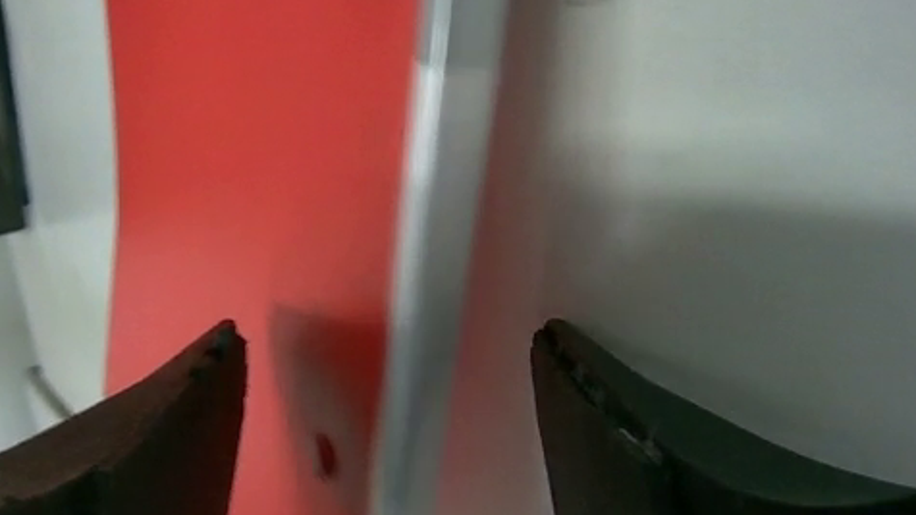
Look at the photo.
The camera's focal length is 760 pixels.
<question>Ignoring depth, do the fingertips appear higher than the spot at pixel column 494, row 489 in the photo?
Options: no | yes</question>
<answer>yes</answer>
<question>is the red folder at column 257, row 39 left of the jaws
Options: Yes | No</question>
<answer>Yes</answer>
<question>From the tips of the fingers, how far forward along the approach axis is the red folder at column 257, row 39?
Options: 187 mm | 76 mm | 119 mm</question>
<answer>76 mm</answer>
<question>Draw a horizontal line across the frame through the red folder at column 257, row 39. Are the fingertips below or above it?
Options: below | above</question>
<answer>below</answer>
